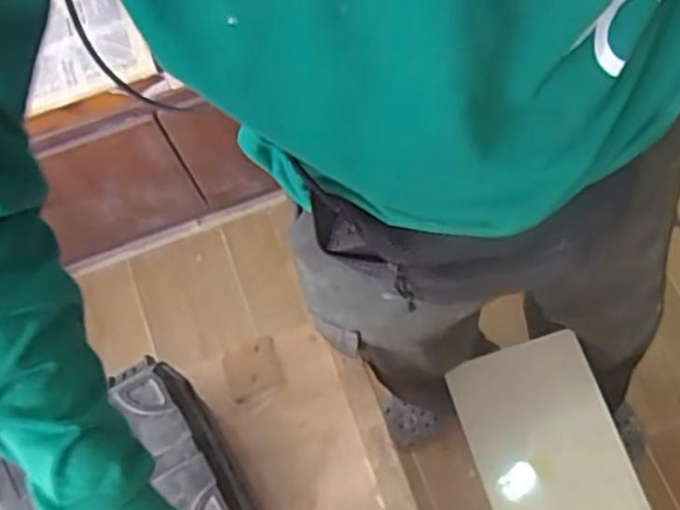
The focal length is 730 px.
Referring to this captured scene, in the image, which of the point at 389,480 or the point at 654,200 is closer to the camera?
the point at 654,200

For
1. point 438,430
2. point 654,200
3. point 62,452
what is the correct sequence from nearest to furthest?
point 62,452 < point 654,200 < point 438,430

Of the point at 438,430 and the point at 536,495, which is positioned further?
the point at 438,430

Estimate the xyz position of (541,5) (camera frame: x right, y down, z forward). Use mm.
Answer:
(93, -112, 341)

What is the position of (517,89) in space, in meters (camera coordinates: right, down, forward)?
(0.094, -0.085, 0.390)

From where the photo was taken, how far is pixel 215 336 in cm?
146.9

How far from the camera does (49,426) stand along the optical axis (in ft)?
1.33

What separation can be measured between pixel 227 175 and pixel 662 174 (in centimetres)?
98.5

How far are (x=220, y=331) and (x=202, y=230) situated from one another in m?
0.23

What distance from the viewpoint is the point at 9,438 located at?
0.41 metres

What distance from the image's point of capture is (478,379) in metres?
1.02

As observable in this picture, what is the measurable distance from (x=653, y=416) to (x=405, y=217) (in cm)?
100.8

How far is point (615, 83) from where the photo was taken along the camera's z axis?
0.42 meters

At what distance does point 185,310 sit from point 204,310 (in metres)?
0.04

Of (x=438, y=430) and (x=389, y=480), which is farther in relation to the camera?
(x=438, y=430)

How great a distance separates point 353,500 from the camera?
774 mm

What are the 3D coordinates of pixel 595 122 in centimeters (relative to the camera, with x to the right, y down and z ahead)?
(15.5, -7.9, 44.0)

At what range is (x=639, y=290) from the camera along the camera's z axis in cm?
76.3

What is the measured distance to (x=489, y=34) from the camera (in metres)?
0.34

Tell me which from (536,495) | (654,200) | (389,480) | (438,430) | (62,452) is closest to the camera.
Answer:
(62,452)

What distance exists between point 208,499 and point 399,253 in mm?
314

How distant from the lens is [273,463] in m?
0.81

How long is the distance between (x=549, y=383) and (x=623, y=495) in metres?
0.18
